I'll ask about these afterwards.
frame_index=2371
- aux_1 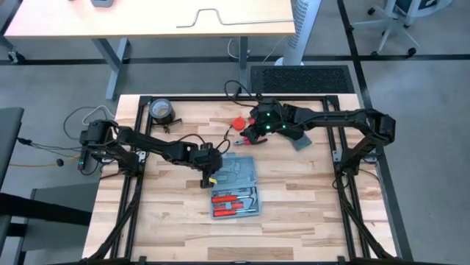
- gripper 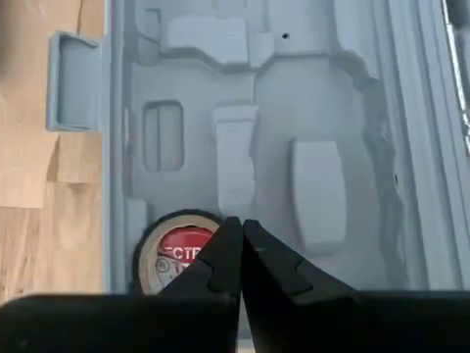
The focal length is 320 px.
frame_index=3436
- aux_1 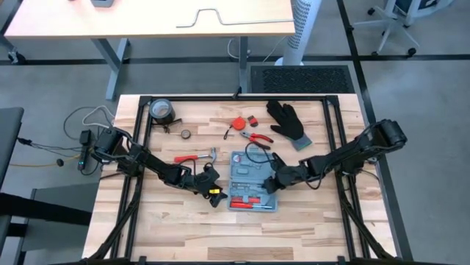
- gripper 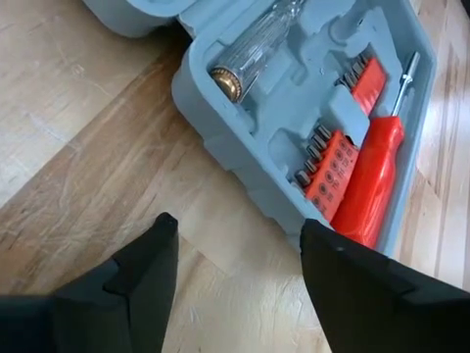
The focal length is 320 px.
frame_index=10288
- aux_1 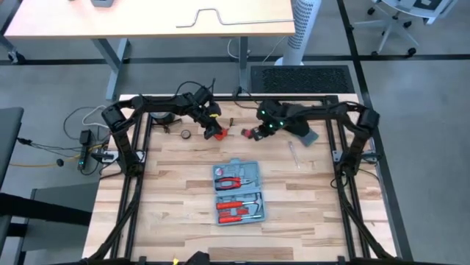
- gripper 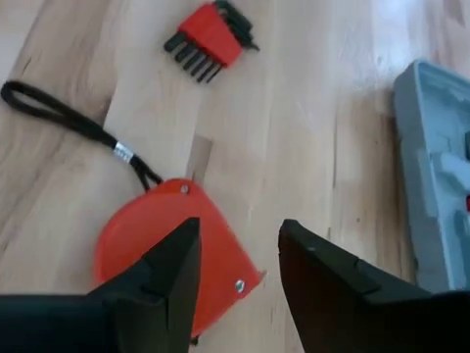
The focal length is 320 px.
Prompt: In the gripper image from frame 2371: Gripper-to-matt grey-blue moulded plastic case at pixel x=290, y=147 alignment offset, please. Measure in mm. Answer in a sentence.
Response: Aligning the claw with the matt grey-blue moulded plastic case at pixel x=290, y=147 in the gripper's own frame takes 24 millimeters to the right and 20 millimeters up.

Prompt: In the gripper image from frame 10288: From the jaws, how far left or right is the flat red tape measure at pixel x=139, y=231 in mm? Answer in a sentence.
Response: The off-center distance of the flat red tape measure at pixel x=139, y=231 from the gripper centerline is 38 millimeters to the left.

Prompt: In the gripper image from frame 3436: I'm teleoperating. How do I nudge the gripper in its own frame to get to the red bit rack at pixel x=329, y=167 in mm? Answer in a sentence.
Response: For the jaws to reach the red bit rack at pixel x=329, y=167, they need to travel 38 millimeters to the right, 15 millimeters up and 29 millimeters forward.

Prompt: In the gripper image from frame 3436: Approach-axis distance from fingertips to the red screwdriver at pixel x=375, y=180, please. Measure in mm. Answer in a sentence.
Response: The forward offset of the red screwdriver at pixel x=375, y=180 from the gripper's fingertips along the gripper's axis is 38 millimeters.

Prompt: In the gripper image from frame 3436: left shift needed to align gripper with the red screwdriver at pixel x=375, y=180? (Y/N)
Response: N

